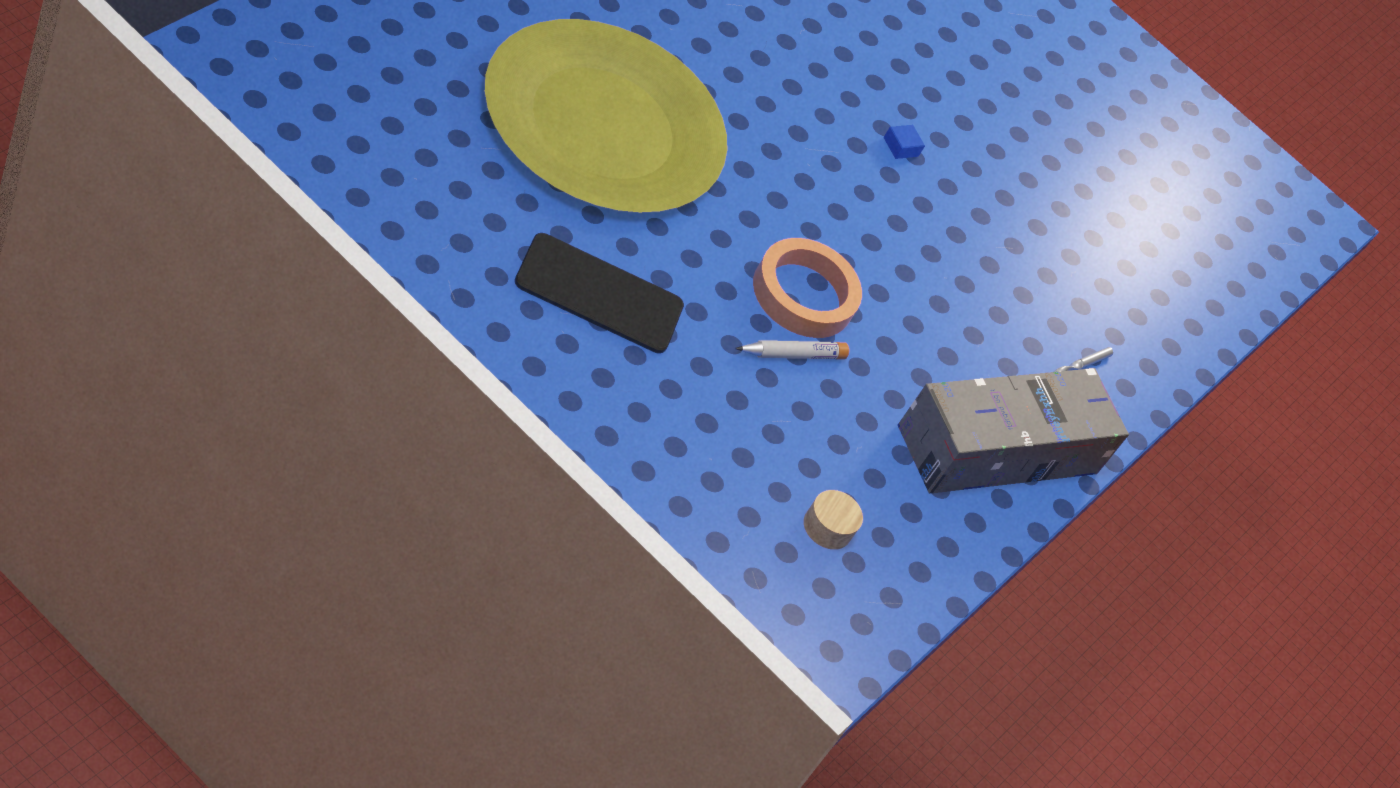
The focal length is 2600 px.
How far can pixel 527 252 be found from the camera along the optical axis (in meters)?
2.41

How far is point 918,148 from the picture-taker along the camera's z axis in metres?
2.68

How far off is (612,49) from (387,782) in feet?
2.49

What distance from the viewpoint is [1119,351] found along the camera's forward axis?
262.9 centimetres

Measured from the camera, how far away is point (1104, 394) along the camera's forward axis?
2.48 m

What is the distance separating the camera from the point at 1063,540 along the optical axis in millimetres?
3397

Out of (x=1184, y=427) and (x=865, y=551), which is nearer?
(x=865, y=551)

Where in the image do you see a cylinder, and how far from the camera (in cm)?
[833,519], 232.6 cm

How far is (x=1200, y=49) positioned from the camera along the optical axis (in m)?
4.14

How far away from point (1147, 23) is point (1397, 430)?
0.80 m

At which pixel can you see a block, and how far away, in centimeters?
[904, 141], 267.5 centimeters

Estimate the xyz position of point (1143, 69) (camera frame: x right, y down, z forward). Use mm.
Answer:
(498, -364, 2921)

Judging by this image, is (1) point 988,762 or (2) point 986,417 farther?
(1) point 988,762

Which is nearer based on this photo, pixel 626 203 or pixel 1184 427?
pixel 626 203

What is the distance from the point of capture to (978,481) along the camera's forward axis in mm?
2434

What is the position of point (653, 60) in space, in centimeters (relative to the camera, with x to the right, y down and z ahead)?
(-4.7, -33.6, 262.2)

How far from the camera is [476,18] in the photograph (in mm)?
2587

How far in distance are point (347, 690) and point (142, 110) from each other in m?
0.59

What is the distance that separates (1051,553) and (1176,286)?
28.78 inches
